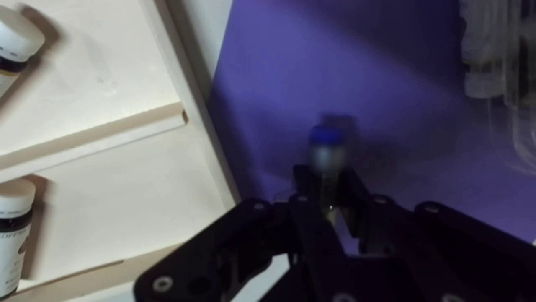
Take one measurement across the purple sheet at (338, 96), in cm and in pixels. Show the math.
Real size ≈ 16.1 cm
Edges: (215, 77), (486, 119)
Apparent size = √((486 − 215)² + (119 − 77)²) = 274 px
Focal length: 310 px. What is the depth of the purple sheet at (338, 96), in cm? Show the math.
Distance = focal length × real size ÷ apparent size = 310 × 16.1 ÷ 274 = 18.2 cm
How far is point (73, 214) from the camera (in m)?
0.19
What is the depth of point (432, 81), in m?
0.17
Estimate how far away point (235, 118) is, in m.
0.17
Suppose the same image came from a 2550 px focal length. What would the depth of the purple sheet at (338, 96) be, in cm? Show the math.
Distance = focal length × real size ÷ apparent size = 2550 × 16.1 ÷ 274 = 149.8 cm
